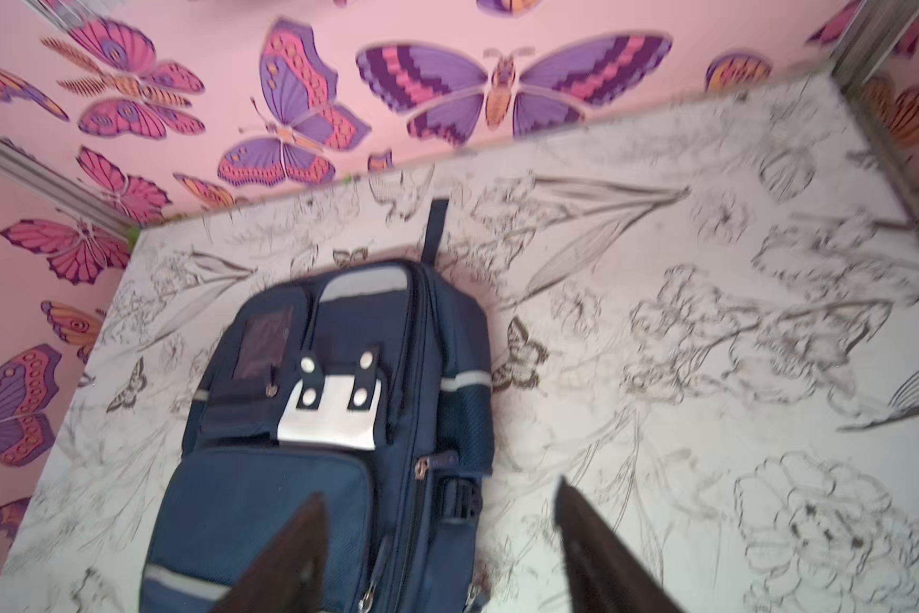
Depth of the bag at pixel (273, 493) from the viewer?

~31.4 centimetres

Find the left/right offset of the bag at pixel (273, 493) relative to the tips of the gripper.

left 14.5 centimetres

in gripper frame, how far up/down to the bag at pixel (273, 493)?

down 19.1 centimetres

